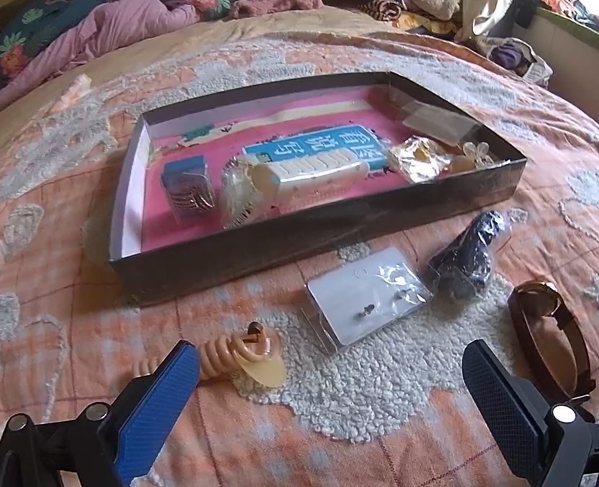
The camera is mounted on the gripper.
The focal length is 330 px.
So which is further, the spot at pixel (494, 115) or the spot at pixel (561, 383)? the spot at pixel (494, 115)
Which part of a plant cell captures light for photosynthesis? The chloroplast
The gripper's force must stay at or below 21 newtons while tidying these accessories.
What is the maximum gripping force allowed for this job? 21 newtons
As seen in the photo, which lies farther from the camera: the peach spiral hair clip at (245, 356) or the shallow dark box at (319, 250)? the shallow dark box
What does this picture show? It shows a gripper's jaws in front of an open box and some small accessories on a checked bed covering.
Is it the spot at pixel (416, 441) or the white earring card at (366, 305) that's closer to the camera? the spot at pixel (416, 441)
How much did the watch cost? I can't tell the watch's price from the photo.
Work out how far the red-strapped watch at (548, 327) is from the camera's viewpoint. 157 millimeters
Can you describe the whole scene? An open, dark-sided box with a pink inside holds several small wrapped items on an orange checked cover. A coiled peach band, a card with earrings, a dark wrapped item and a watch lie in front of it. Piles of cloth are in the background, and two gripper jaws with blue pads reach in from the bottom.
